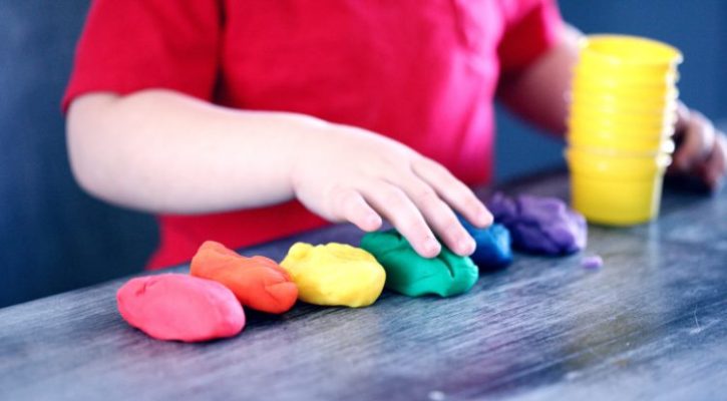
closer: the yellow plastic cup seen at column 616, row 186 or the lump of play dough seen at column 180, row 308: the lump of play dough
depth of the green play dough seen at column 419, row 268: 74.1 cm
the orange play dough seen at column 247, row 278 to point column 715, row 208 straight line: 35.5 cm
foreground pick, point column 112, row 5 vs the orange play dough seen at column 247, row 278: the orange play dough seen at column 247, row 278
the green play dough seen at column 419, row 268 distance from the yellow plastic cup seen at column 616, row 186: 19.9 cm
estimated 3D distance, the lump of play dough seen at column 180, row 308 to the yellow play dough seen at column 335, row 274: 8.2 cm
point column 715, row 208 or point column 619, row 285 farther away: point column 715, row 208
